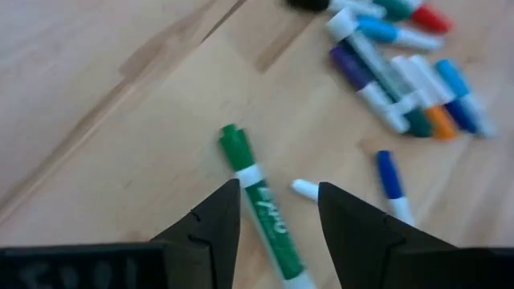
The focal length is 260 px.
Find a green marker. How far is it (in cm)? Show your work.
Pixel: (271, 228)
Endpoints: (252, 215), (275, 205)
Apparent size = √((275 - 252)² + (215 - 205)²) = 25 px
Physical size ≈ 1.5 cm
Distance from the camera = focal length · physical size / apparent size = 260 · 1.5 / 25 = 15.6 cm
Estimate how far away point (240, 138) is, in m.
0.157
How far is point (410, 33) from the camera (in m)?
0.210
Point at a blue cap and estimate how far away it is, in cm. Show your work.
Pixel: (450, 73)
Endpoints: (441, 60), (464, 94)
Apparent size = √((464 - 441)² + (94 - 60)²) = 41 px
Physical size ≈ 3.6 cm
Distance from the camera = focal length · physical size / apparent size = 260 · 3.6 / 41 = 22.8 cm
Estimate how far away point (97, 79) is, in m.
0.148
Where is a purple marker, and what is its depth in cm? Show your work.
Pixel: (359, 76)
Endpoints: (336, 46), (402, 132)
Apparent size = √((402 - 336)² + (132 - 46)²) = 108 px
Physical size ≈ 8.5 cm
Distance from the camera = focal length · physical size / apparent size = 260 · 8.5 / 108 = 20.5 cm
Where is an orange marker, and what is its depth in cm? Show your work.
Pixel: (445, 128)
Endpoints: (401, 56), (450, 139)
Apparent size = √((450 - 401)² + (139 - 56)²) = 96 px
Physical size ≈ 8.2 cm
Distance from the camera = focal length · physical size / apparent size = 260 · 8.2 / 96 = 22.2 cm
